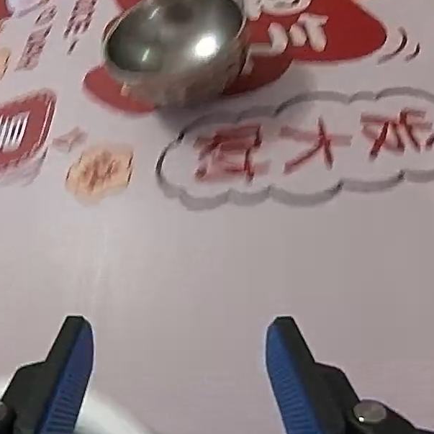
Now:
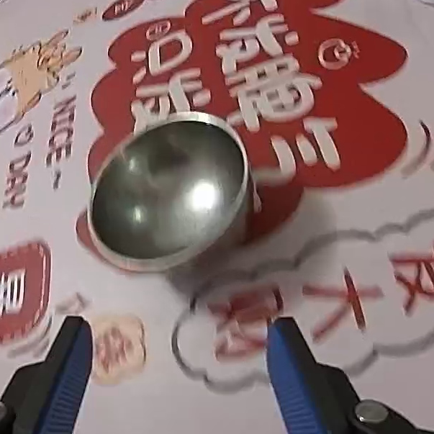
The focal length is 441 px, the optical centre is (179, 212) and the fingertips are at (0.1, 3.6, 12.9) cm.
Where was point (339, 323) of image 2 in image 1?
[309, 159]
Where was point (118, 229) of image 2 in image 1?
[127, 63]
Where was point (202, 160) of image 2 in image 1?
[210, 20]
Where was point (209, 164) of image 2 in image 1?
[215, 23]
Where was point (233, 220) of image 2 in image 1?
[228, 64]
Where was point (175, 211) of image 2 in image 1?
[180, 54]
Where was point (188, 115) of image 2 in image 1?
out of view
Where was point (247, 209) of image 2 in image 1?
[239, 69]
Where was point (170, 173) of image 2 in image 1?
[180, 27]
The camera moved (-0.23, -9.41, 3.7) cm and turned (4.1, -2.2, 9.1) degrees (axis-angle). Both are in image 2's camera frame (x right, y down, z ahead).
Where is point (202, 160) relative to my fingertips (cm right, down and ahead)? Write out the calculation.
Match in image 1: (210, 20)
Lens distortion: too large to triangulate
Estimated depth ≈ 29.2 cm
Right of the camera = (x - centre x) × depth / focal length = (202 - 179) × 29.2 / 441 = 1.5 cm
Down from the camera = (y - centre y) × depth / focal length = (160 - 212) × 29.2 / 441 = -3.4 cm
From the fingertips = (right, down, depth) - fingertips = (1.5, -3.4, 29.2) - (0.1, 3.6, 12.9) = (1.4, -7.0, 16.3) cm
Would closing now pinch that exact spot? no
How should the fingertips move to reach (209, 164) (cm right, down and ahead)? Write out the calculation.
Match in image 1: (215, 23)
Lens distortion: too large to triangulate
Estimated depth ≈ 28.9 cm
Right of the camera = (x - centre x) × depth / focal length = (209 - 179) × 28.9 / 441 = 2.0 cm
Down from the camera = (y - centre y) × depth / focal length = (164 - 212) × 28.9 / 441 = -3.1 cm
From the fingertips = (right, down, depth) - fingertips = (2.0, -3.1, 28.9) - (0.1, 3.6, 12.9) = (1.9, -6.7, 16.0) cm
Would closing now pinch that exact spot? no
